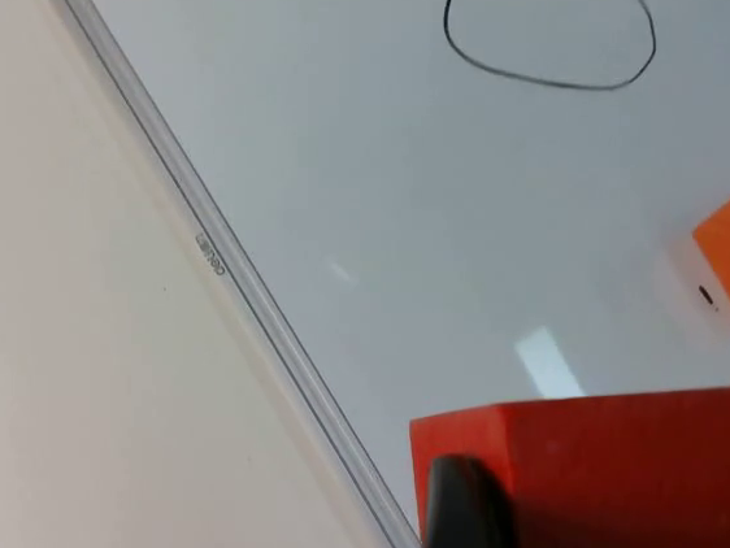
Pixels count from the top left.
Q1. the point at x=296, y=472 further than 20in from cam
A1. No

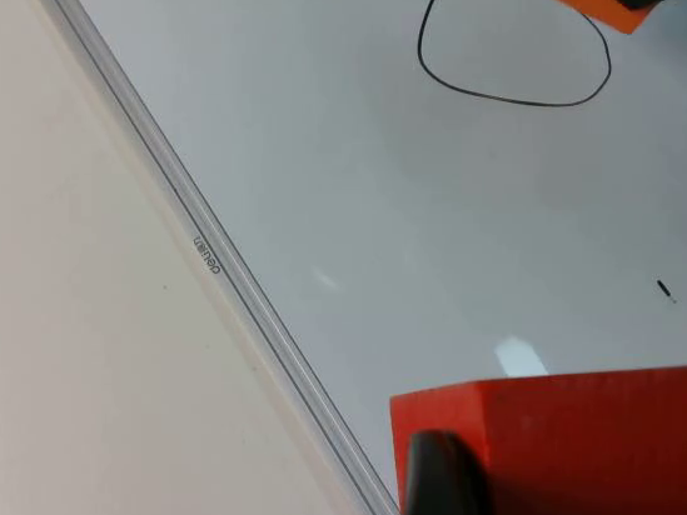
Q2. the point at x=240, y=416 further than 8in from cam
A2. Yes

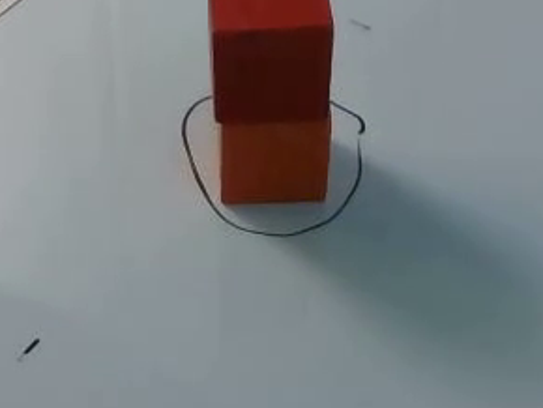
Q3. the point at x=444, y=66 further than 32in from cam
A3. No

